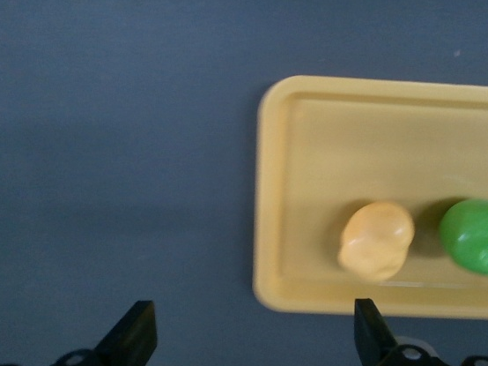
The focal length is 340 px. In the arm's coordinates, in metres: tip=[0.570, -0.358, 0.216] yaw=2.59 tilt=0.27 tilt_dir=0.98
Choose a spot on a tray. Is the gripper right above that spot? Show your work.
Tray: pixel (292, 153)
Spot straight below the gripper: (268, 185)
Gap right in the image ≈ 0.025 m
Gap up in the image ≈ 0.030 m
Image right, in the arm's axes = (cos(yaw), sin(yaw)) = (cos(2.59), sin(2.59)) = (-0.852, 0.524)
Image up, in the arm's axes = (-sin(yaw), cos(yaw)) = (-0.524, -0.852)
Move = gap right × image right + gap up × image up = 0.025 × (-0.852, 0.524) + 0.030 × (-0.524, -0.852) = (-0.037, -0.012) m
Goal = tip + move = (0.570, -0.358) + (-0.037, -0.012) = (0.533, -0.370) m
Distance to move = √((-0.037)² + (-0.012)²) = 0.039 m
Lined up (within 0.02 m)? 0.039 ≥ 0.02, so no
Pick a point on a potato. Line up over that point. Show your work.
Potato: pixel (378, 240)
Spot straight below the gripper: (268, 185)
Gap right in the image ≈ 0.111 m
Gap up in the image ≈ -0.053 m
Image right, in the arm's axes = (cos(yaw), sin(yaw)) = (cos(2.59), sin(2.59)) = (-0.852, 0.524)
Image up, in the arm's axes = (-sin(yaw), cos(yaw)) = (-0.524, -0.852)
Move = gap right × image right + gap up × image up = 0.111 × (-0.852, 0.524) + (-0.053) × (-0.524, -0.852) = (-0.067, 0.103) m
Goal = tip + move = (0.570, -0.358) + (-0.067, 0.103) = (0.503, -0.255) m
Distance to move = √((-0.067)² + 0.103²) = 0.123 m
Lined up before moving (within 0.02 m)? 0.123 ≥ 0.02, so no
